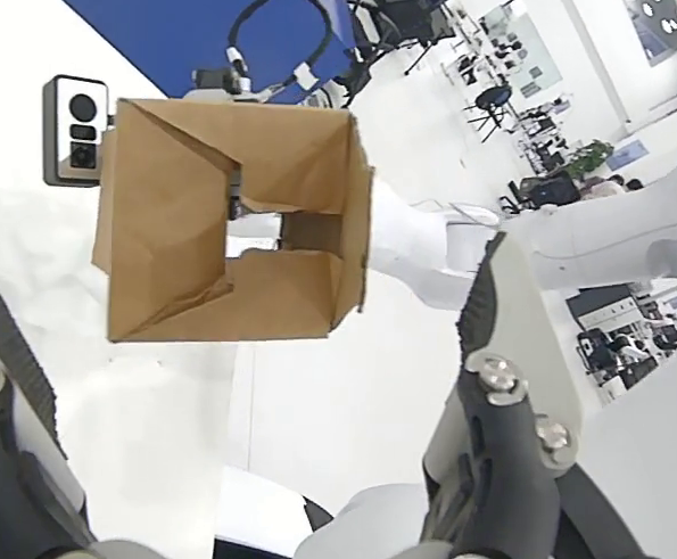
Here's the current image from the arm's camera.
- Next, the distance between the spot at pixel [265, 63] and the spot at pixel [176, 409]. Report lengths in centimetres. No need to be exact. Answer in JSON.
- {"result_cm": 82}
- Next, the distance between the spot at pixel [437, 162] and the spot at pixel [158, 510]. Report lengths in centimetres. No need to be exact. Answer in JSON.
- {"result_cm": 482}
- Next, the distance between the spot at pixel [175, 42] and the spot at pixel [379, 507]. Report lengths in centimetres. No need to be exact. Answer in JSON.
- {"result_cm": 91}
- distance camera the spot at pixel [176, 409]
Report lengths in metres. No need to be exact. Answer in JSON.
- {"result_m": 0.49}
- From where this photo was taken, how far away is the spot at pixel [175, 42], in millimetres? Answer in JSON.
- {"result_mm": 1021}
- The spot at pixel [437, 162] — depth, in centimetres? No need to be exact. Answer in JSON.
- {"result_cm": 497}
